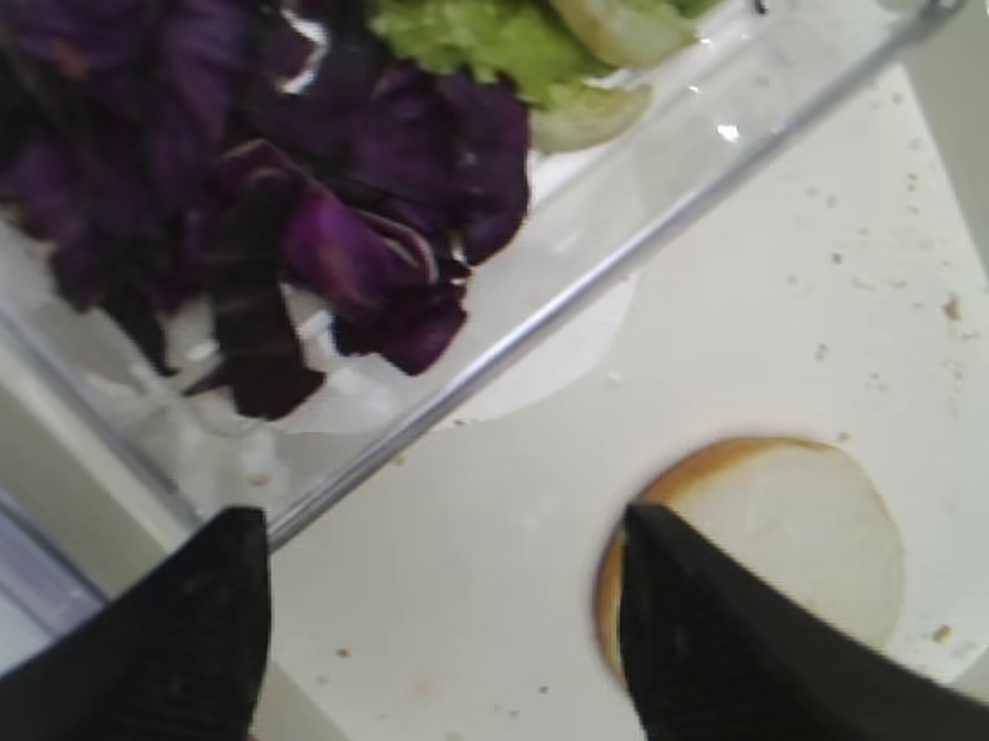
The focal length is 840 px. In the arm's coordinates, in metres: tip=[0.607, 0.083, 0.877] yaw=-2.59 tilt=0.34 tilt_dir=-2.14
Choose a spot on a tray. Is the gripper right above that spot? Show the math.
Tray: pixel (761, 76)
Going straight down, the gripper lands at: (331, 409)
Error right in the image ≈ 0.113 m
Error up in the image ≈ 0.080 m
Image right, in the arm's axes = (cos(yaw), sin(yaw)) = (cos(-2.59), sin(-2.59)) = (-0.852, -0.524)
Image up, in the arm's axes = (-sin(yaw), cos(yaw)) = (0.524, -0.852)
Move = error right × image right + error up × image up = 0.113 × (-0.852, -0.524) + 0.080 × (0.524, -0.852) = (-0.054, -0.127) m
Target = tip + move = (0.607, 0.083) + (-0.054, -0.127) = (0.553, -0.044) m
Distance to move = √((-0.054)² + (-0.127)²) = 0.138 m
Lined up (within 0.02 m)? 0.138 ≥ 0.02, so no
